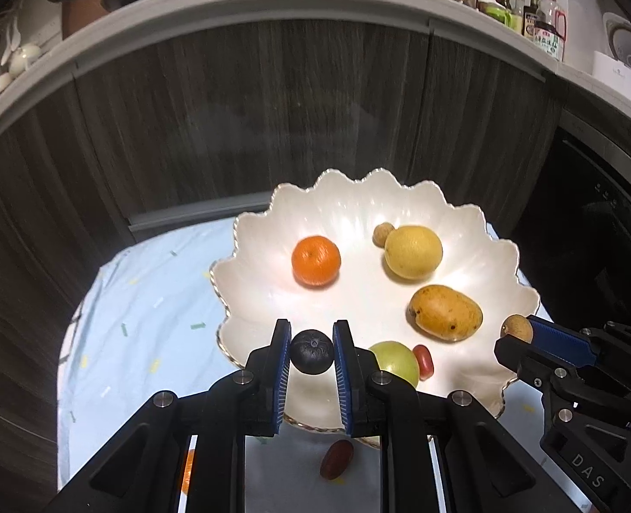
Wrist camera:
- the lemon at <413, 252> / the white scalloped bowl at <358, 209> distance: 92 mm
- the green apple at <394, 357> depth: 164 mm
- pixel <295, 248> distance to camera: 251 mm
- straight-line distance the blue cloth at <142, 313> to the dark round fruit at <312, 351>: 223 mm
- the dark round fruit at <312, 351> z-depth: 108 mm
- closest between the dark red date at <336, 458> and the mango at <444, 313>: the dark red date
